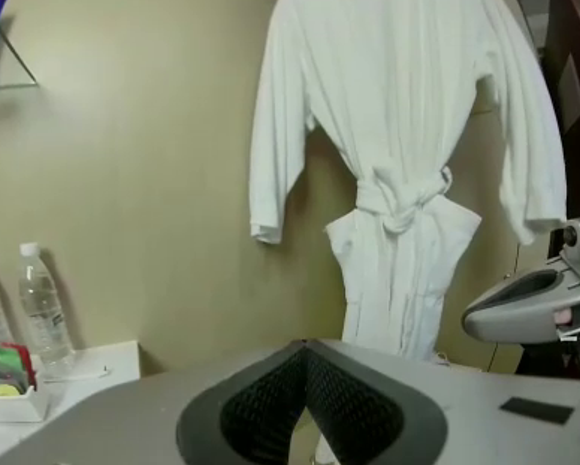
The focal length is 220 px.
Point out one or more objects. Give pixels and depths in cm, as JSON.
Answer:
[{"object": "bathrobe", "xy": [390, 130], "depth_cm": 34.1}]

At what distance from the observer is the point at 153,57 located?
0.339 m

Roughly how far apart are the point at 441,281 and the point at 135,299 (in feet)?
1.862

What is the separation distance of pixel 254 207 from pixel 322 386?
0.950 feet

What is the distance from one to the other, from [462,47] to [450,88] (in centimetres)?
10.6

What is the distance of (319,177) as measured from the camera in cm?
60.7

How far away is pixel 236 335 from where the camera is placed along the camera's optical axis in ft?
1.693

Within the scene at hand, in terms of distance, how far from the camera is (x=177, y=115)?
389 millimetres

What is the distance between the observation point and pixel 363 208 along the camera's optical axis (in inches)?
14.70

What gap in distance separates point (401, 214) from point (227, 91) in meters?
0.431

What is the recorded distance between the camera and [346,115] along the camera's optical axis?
36.2cm

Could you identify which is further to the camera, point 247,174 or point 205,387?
point 247,174

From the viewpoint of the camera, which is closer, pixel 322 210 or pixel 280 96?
pixel 280 96

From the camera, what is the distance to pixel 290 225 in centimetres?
57.3

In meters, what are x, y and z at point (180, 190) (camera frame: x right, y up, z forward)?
(-0.214, 0.081, 0.414)

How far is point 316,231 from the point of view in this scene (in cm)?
62.2

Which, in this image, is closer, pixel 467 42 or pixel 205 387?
pixel 205 387

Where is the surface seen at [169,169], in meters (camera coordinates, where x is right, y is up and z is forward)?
(-0.230, 0.119, 0.397)
